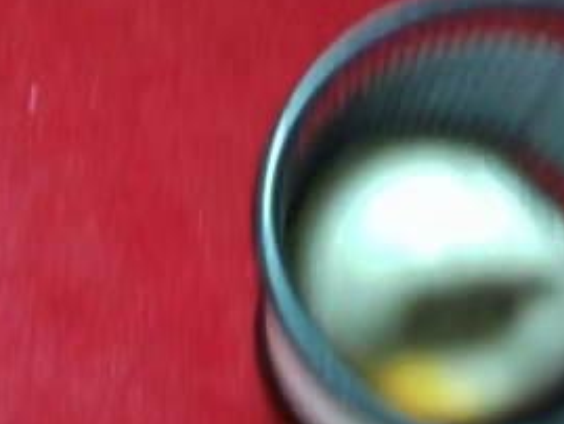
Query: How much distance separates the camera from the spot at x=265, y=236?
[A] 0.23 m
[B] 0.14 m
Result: [A]
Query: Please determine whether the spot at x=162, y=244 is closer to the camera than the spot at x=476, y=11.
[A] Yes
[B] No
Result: [B]
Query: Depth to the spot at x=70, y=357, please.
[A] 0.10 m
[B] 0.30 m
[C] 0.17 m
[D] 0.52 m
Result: [B]
